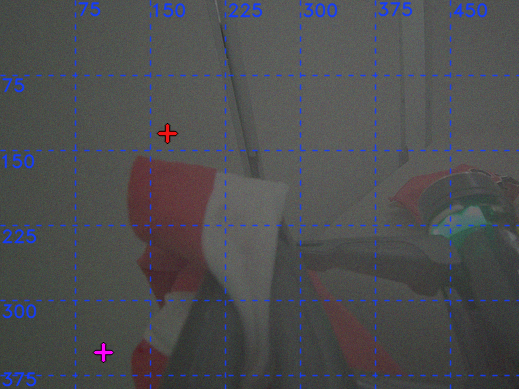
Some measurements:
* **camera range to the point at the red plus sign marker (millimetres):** 581
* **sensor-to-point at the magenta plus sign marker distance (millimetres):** 552
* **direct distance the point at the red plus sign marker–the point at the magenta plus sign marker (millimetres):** 487
